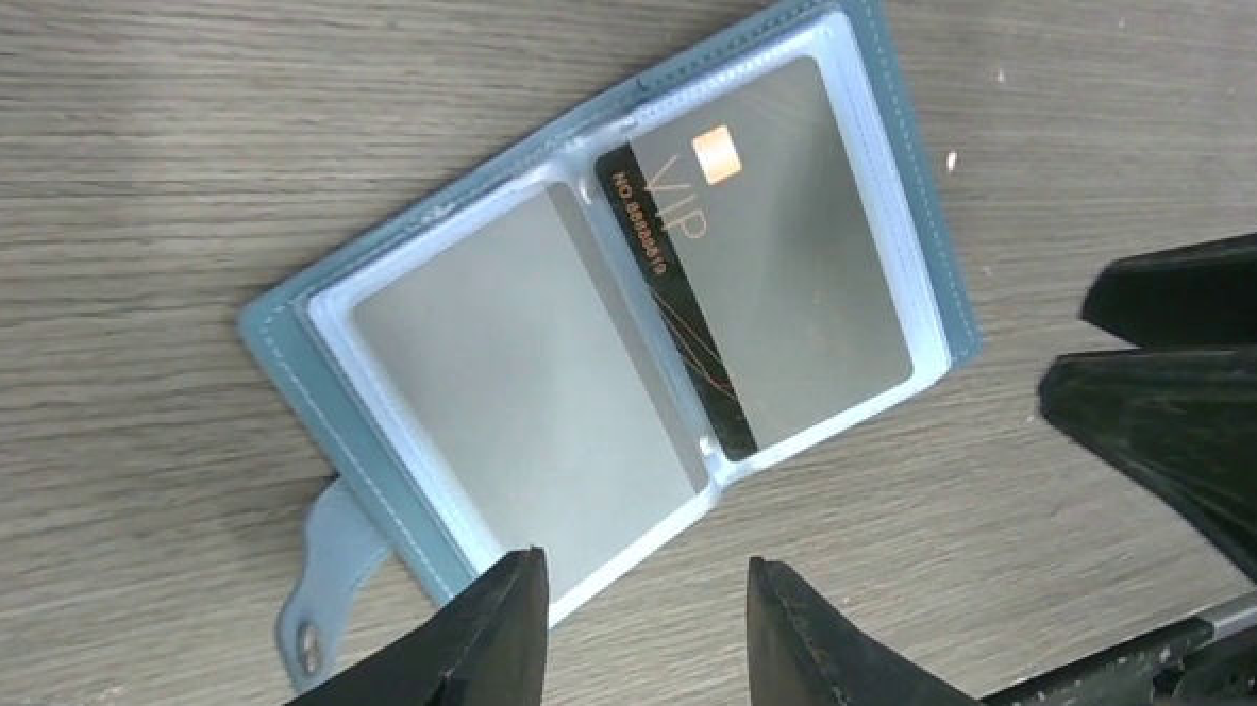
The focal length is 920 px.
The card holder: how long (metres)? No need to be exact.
0.17 m.

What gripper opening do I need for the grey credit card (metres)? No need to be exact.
0.06 m.

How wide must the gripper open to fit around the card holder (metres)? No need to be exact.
0.10 m.

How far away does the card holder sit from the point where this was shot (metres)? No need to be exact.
0.22 m.

